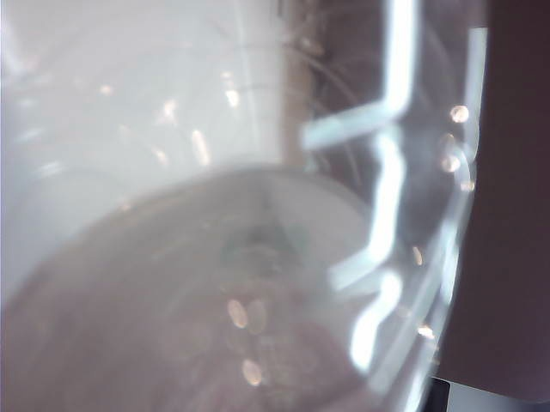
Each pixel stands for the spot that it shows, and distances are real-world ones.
1. Please give distance of point (x=493, y=287) from point (x=502, y=212).
My estimate is 8.4 centimeters.
2. Is point (x=530, y=142) nearer than 30 centimeters to the camera or not? Yes or no?
No.
3. Please report the distance between the lens and point (x=490, y=130).
41.8 centimeters.
4. Camera-to-point (x=522, y=91) range?
It's about 40.1 centimeters away.
5. In this picture, how far from the camera is point (x=502, y=212)?
42.5 centimeters, roughly.
6. Tell me if point (x=493, y=287) is nearer to the camera than 30 centimeters. Yes or no?
No.
